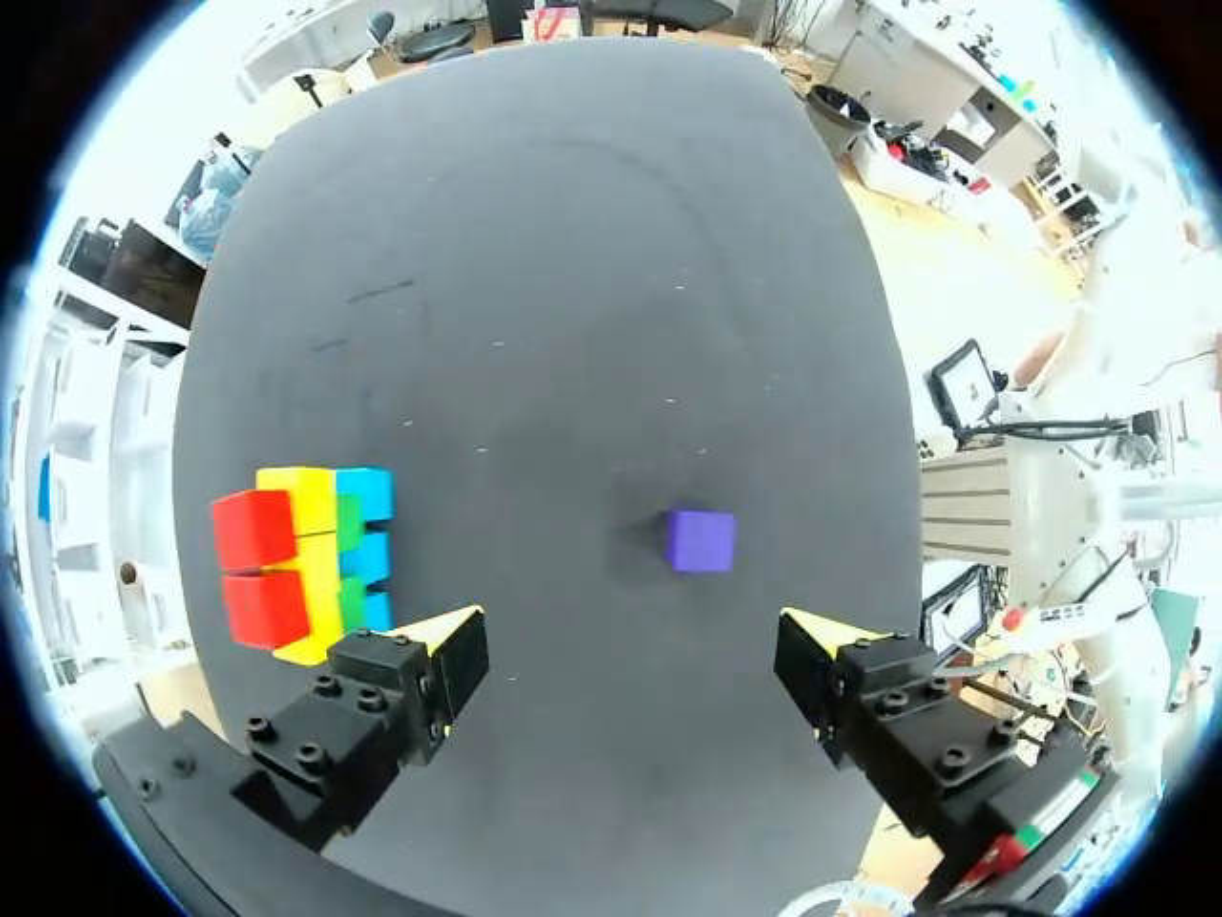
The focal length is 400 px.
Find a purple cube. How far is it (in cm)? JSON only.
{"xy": [701, 535], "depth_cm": 19.8}
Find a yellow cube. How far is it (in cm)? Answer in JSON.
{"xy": [312, 486], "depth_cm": 14.3}
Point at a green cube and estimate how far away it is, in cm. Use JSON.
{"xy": [350, 526], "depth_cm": 17.5}
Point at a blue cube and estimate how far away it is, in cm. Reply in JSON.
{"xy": [371, 486], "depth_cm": 20.0}
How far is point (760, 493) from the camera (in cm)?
23.2
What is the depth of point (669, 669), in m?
0.220
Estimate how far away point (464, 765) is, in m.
0.206
